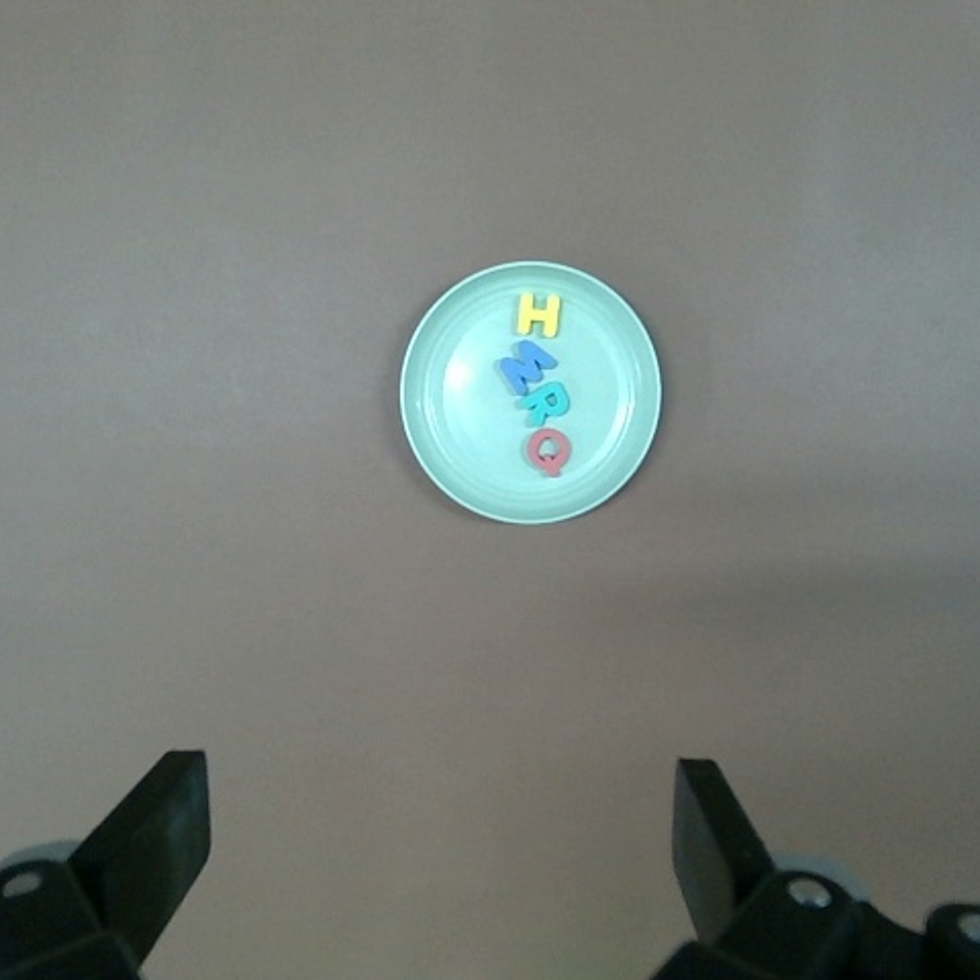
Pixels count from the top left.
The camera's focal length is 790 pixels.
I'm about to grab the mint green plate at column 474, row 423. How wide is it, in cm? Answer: I'd put it at 19.9 centimetres.
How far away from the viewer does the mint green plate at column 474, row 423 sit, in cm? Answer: Maybe 62.7 centimetres.
